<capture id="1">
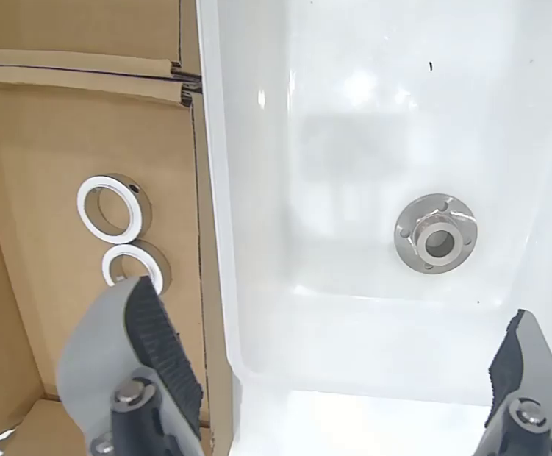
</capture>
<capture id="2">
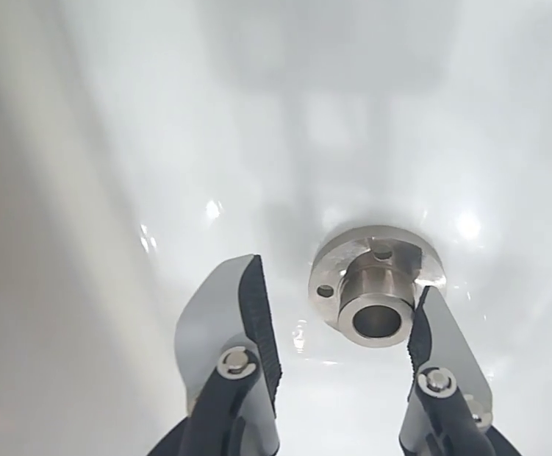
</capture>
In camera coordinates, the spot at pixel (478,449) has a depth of 5.8 cm.
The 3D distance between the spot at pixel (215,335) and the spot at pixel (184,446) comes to 3.1 cm.
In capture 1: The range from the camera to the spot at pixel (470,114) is 21.5 cm.
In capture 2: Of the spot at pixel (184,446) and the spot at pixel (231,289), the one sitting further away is the spot at pixel (231,289).
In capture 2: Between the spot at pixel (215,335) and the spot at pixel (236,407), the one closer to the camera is the spot at pixel (236,407).
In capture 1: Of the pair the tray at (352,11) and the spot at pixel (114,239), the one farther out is the spot at pixel (114,239).
